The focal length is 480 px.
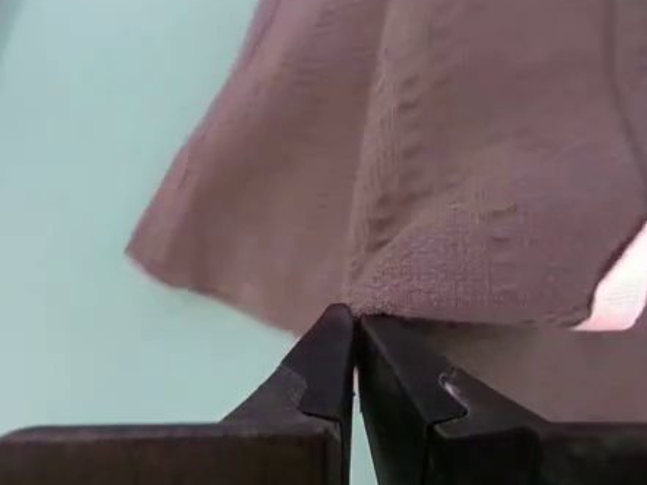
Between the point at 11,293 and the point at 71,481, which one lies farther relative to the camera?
the point at 11,293

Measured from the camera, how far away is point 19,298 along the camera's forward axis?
1.001 feet

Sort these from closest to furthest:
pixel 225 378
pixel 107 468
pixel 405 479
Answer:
pixel 107 468 → pixel 405 479 → pixel 225 378

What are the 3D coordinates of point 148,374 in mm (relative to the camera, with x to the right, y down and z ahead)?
(-100, 76, 268)

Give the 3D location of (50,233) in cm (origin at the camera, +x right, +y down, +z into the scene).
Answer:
(-18.2, -0.6, 30.9)

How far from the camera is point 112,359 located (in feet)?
0.908

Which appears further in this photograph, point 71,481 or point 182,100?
point 182,100

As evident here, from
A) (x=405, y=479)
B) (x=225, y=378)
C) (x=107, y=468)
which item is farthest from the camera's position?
(x=225, y=378)

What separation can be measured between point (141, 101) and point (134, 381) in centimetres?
17.8

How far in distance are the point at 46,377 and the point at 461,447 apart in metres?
0.308

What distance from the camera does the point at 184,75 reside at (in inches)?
11.91

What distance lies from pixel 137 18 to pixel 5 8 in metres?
0.131

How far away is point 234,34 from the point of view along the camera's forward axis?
298 mm

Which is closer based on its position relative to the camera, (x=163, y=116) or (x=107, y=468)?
(x=107, y=468)

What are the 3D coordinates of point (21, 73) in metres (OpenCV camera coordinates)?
(-0.226, -0.126, 0.345)

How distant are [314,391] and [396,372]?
1.4cm

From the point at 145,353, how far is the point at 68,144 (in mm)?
158

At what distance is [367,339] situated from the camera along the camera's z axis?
88 mm

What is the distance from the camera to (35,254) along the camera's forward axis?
30.9 cm

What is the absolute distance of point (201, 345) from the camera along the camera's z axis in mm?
263

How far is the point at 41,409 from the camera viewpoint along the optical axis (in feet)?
0.929

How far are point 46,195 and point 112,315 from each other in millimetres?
103

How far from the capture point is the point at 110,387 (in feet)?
0.896
